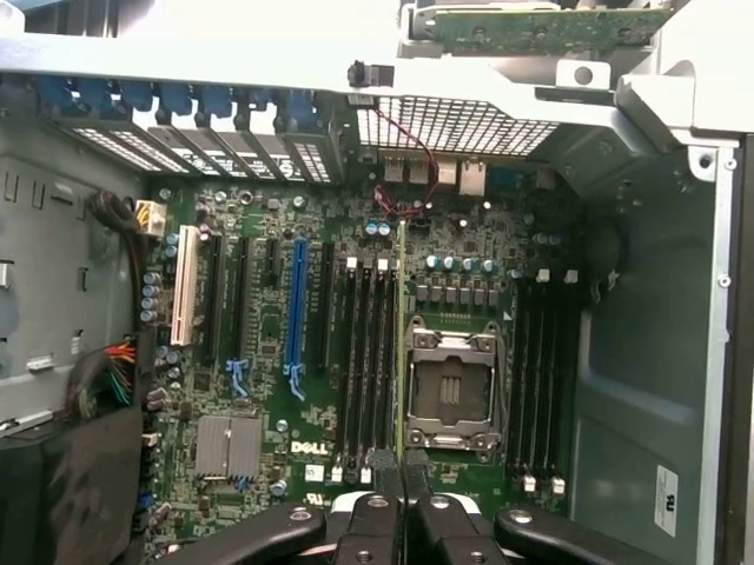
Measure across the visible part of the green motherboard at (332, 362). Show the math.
Actual size ≈ 29.6 cm
Edge pixels: (158, 367), (563, 357)
Apparent size = sqrt((563 - 158)^2 + (367 - 357)^2) = 405 px
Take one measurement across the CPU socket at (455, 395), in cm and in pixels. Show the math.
Actual size ≈ 8.4 cm
Edge pixels: (454, 331), (456, 448)
Apparent size = sqrt((456 - 454)^2 + (448 - 331)^2) = 117 px
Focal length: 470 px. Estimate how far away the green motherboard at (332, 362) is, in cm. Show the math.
Depth = focal length * actual size / apparent size = 470 * 29.6 / 405 = 34.4 cm
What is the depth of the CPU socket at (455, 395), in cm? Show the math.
Depth = focal length * actual size / apparent size = 470 * 8.4 / 117 = 33.7 cm
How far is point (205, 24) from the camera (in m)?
0.364
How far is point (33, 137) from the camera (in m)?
0.235
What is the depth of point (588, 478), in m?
0.311
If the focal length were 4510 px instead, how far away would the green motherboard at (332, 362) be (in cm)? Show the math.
Depth = focal length * actual size / apparent size = 4510 * 29.6 / 405 = 329.6 cm
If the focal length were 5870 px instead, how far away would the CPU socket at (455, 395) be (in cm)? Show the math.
Depth = focal length * actual size / apparent size = 5870 * 8.4 / 117 = 421.4 cm
